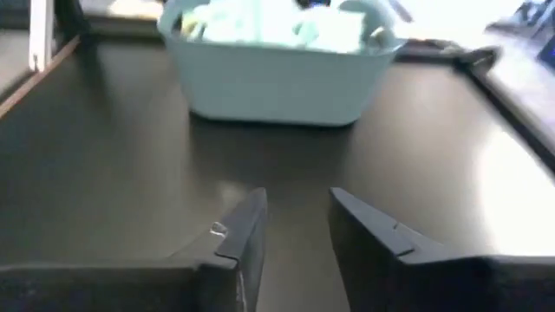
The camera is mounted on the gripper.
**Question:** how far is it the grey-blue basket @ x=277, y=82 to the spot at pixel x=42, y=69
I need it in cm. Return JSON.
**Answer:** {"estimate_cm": 36.0}

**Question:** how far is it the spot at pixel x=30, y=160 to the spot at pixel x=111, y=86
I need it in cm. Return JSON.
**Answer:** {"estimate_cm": 15.3}

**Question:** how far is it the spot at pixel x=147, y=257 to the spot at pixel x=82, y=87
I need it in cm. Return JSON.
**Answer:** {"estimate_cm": 29.3}

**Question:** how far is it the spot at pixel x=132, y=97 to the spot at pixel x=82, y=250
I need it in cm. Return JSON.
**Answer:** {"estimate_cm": 22.6}

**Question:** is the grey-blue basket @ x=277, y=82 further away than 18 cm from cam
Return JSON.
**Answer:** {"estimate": true}

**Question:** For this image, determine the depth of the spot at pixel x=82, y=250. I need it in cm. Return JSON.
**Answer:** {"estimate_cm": 25.1}

